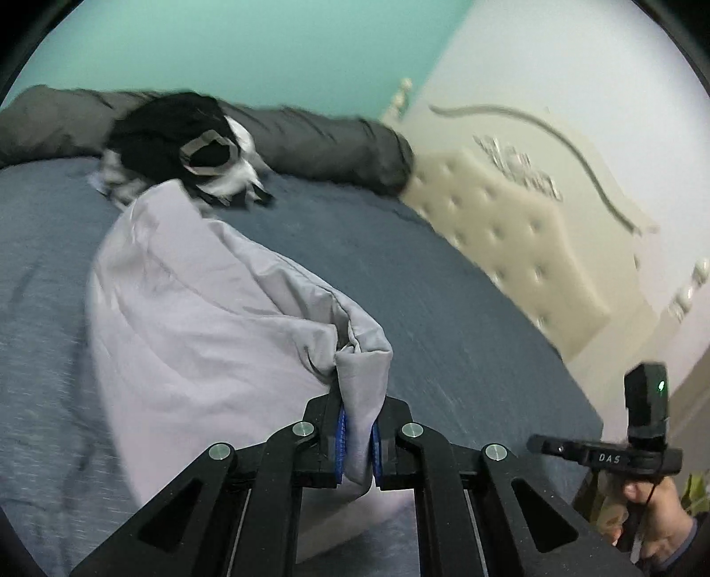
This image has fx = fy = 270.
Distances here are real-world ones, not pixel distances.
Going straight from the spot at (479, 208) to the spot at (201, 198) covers 80 cm.
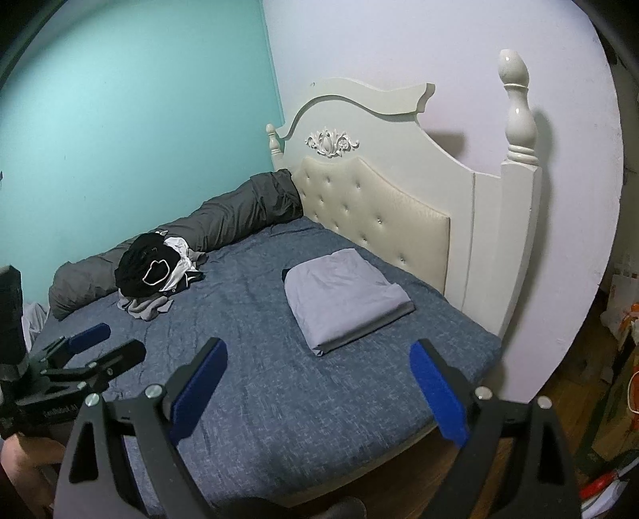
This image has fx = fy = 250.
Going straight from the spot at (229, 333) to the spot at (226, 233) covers 68 cm.
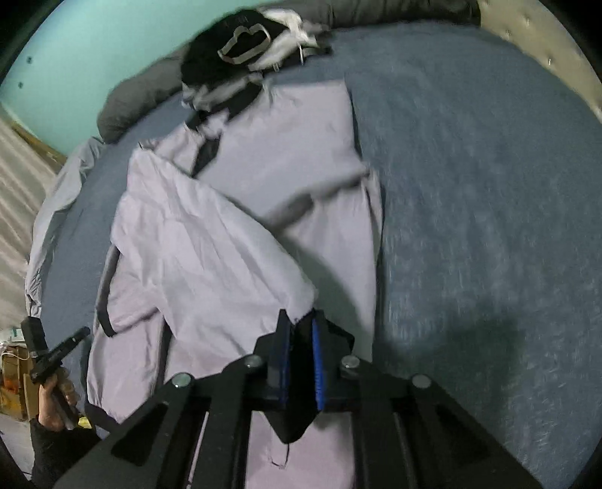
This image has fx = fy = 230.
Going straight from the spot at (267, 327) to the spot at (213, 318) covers 6 cm.
